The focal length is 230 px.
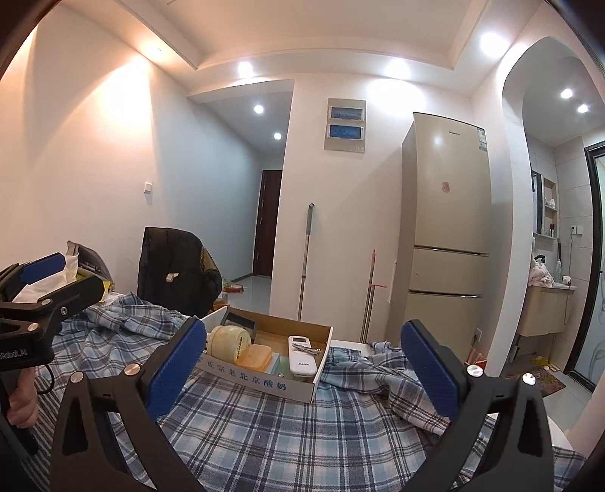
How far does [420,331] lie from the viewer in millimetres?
91

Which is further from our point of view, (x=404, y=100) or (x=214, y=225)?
(x=214, y=225)

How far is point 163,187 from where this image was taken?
2.001 m

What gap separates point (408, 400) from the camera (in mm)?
234

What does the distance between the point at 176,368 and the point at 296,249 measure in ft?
5.613

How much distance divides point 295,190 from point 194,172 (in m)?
1.500

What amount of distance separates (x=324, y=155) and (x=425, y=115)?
33.47 inches

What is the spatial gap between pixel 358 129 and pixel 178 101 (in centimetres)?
189.2

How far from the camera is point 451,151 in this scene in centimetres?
106.2

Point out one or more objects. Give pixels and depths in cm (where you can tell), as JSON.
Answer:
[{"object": "yellow block", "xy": [256, 358], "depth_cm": 30.4}, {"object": "shallow cardboard box", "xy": [261, 380], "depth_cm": 27.9}, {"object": "white remote", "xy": [301, 360], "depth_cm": 33.1}, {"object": "black case", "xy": [241, 322]}, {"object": "pale round jar", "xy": [229, 341], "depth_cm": 30.5}]

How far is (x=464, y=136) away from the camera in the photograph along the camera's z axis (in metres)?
1.029

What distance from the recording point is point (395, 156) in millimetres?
1600

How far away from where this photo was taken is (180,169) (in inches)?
87.20

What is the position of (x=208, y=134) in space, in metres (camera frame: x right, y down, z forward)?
(-1.206, -1.535, 2.562)

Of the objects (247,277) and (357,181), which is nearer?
(357,181)

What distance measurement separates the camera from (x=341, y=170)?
5.560ft

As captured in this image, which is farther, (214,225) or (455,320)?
(214,225)

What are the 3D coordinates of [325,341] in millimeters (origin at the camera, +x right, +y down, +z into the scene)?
(47, 177, 437)
